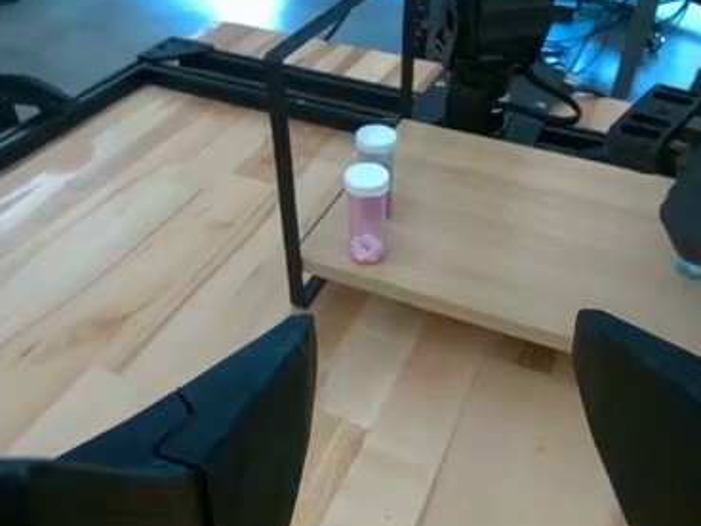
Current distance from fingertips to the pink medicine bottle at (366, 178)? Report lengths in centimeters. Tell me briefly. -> I estimate 25.5cm.
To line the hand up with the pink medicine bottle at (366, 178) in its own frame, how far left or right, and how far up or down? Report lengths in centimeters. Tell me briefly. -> Go 2.3cm left and 3.7cm down.
